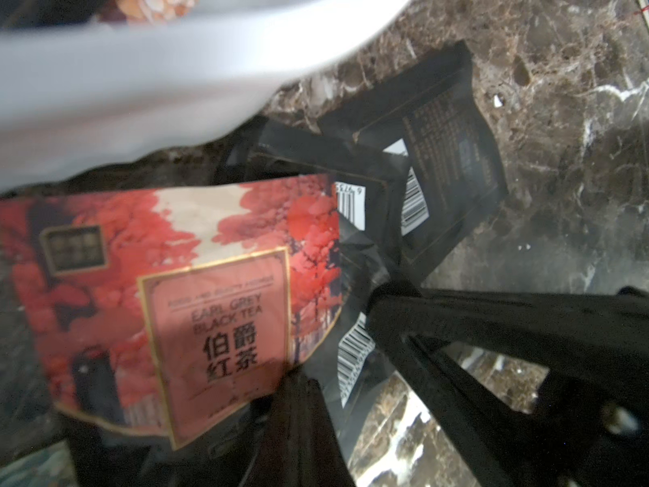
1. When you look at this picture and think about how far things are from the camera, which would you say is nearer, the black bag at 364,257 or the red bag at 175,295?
The red bag is nearer.
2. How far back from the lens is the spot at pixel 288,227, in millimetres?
That's 84 mm.
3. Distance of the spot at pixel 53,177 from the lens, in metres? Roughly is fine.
I'd say 0.07 m.
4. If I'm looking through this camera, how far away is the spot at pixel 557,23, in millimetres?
The depth is 182 mm.
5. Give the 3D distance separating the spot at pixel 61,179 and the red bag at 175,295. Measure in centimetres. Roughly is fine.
roughly 4 cm
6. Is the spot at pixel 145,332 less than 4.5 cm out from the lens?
No
